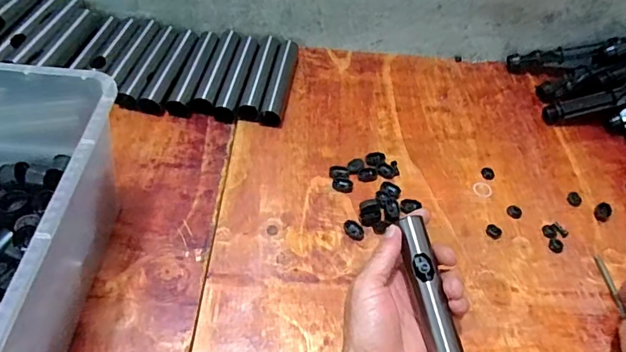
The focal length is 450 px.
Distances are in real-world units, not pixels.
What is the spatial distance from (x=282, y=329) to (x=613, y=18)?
56.1 centimetres

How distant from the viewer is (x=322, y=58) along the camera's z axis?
2.031ft

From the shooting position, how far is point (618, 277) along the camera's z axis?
43.8 centimetres

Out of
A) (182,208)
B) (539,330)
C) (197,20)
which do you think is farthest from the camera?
(197,20)

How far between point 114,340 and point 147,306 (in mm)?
36

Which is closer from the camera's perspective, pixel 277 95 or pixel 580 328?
pixel 580 328

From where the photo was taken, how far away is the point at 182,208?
45.8 centimetres

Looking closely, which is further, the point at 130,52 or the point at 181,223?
the point at 130,52

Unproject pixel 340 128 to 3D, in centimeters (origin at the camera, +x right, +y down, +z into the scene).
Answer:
(3.3, -5.6, 54.1)

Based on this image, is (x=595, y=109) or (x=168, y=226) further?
(x=595, y=109)

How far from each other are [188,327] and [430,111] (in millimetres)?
376

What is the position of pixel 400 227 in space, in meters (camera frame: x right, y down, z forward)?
(0.074, 0.044, 0.385)

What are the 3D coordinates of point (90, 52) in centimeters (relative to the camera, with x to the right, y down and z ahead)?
(-27.2, -15.1, 55.5)

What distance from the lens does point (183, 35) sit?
60.0 centimetres

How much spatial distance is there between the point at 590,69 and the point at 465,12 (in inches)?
6.89

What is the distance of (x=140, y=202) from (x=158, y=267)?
7.7 centimetres

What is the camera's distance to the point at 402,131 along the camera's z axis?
0.542 m

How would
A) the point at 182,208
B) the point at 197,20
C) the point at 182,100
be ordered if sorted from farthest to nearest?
the point at 197,20 → the point at 182,100 → the point at 182,208

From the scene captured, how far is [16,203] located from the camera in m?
0.410

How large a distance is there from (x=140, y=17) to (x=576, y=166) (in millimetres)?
572

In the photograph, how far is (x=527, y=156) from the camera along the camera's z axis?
21.01 inches

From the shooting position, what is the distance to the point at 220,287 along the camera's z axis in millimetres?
412

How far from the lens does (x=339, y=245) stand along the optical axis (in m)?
0.444
